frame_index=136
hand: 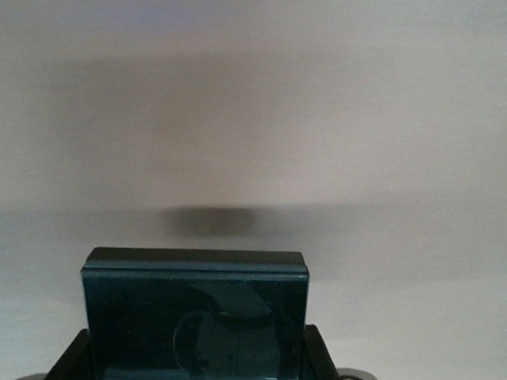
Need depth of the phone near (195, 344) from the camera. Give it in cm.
Approx. 12.4 cm.
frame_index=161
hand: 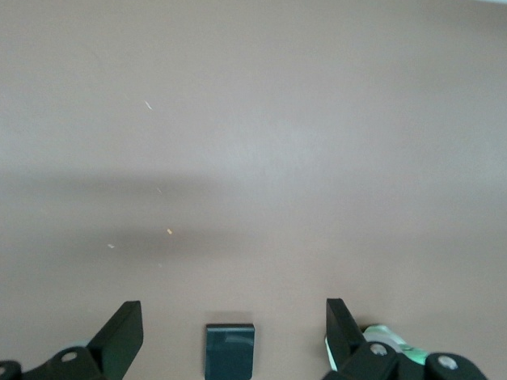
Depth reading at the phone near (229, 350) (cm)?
Approx. 44.9 cm.
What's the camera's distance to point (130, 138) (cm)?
Approx. 42.0 cm.
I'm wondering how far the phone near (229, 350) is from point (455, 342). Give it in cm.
Approx. 37.5 cm.
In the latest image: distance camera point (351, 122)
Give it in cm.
Approx. 45.5 cm.
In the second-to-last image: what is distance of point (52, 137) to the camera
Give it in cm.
Approx. 13.6 cm.
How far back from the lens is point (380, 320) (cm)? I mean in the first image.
Approx. 20.1 cm.
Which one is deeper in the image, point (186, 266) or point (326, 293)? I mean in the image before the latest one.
Point (326, 293).
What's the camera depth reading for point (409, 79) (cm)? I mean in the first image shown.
Approx. 13.5 cm.
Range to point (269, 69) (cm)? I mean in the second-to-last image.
Approx. 12.9 cm.
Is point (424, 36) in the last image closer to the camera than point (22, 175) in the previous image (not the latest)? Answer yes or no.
No.
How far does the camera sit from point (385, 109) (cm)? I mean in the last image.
Approx. 46.0 cm.
